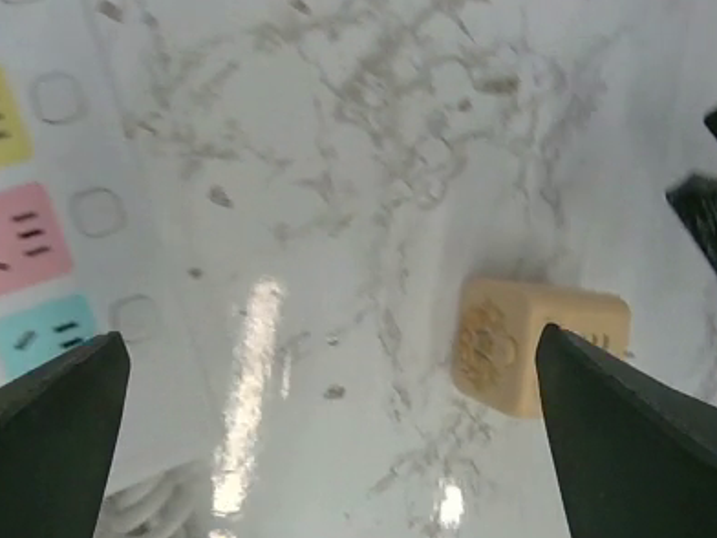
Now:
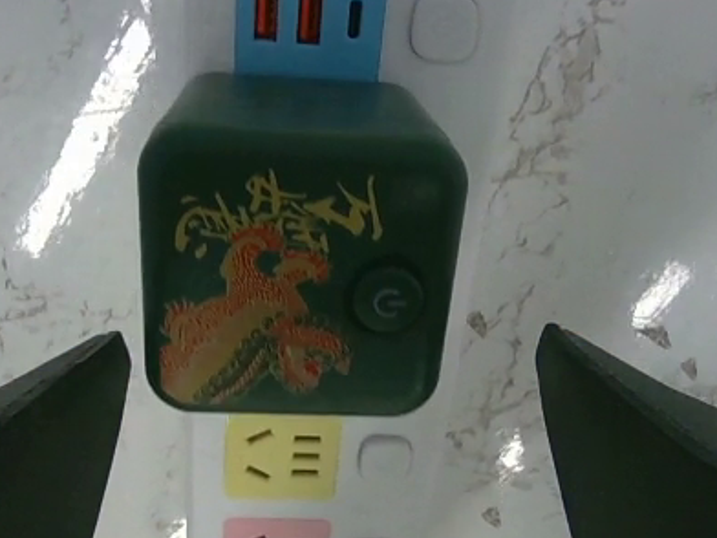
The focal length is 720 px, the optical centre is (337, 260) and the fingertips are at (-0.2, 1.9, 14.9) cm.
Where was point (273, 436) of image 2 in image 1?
out of view
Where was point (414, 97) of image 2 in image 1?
out of view
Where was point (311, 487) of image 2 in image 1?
[8, 150]
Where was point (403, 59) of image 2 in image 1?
out of view
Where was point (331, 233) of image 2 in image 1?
out of view
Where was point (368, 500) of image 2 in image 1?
[69, 149]
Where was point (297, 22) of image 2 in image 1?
out of view
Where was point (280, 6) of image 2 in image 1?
out of view
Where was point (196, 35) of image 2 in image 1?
out of view
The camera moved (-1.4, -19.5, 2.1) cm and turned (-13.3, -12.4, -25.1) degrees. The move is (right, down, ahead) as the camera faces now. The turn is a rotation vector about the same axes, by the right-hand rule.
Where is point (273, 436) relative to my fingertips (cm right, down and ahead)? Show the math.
Same point in image 1: out of view, so can't triangulate
Depth by eye ≈ 21.1 cm
Right of the camera = (x - centre x) × depth / focal length = (273 - 337) × 21.1 / 720 = -1.9 cm
Down from the camera = (y - centre y) × depth / focal length = (436 - 260) × 21.1 / 720 = 5.2 cm
Offset = (right, down, depth) - fingertips = (-1.9, 5.2, 21.1) - (-0.2, 1.9, 14.9) = (-1.7, 3.3, 6.2) cm
Between the fingers? no
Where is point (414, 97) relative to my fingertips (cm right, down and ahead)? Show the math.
Same point in image 1: out of view, so can't triangulate
Depth by eye ≈ 15.8 cm
Right of the camera = (x - centre x) × depth / focal length = (414 - 337) × 15.8 / 720 = 1.7 cm
Down from the camera = (y - centre y) × depth / focal length = (97 - 260) × 15.8 / 720 = -3.6 cm
Offset = (right, down, depth) - fingertips = (1.7, -3.6, 15.8) - (-0.2, 1.9, 14.9) = (1.9, -5.5, 0.9) cm
Between the fingers? no
